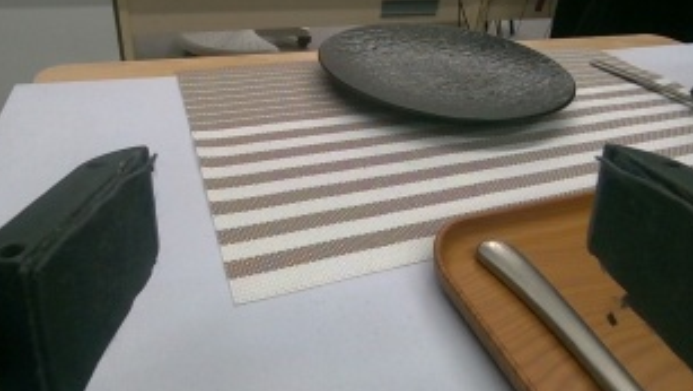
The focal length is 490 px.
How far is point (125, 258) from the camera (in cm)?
8.1
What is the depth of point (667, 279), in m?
0.077
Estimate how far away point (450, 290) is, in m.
0.202
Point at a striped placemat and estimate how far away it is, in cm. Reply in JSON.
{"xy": [339, 177], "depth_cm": 28.8}
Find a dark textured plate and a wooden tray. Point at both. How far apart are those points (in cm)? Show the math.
Dark textured plate: at (445, 73), depth ≈ 42.6 cm
Wooden tray: at (542, 227), depth ≈ 25.4 cm
Gap in the image plane ≈ 10.2 cm
Depth gap = 42.6 - 25.4 = 17.2 cm
Total distance = √(gap in the image plane² + depth gap²) = √(10.2² + 17.2²) = 20.0 cm
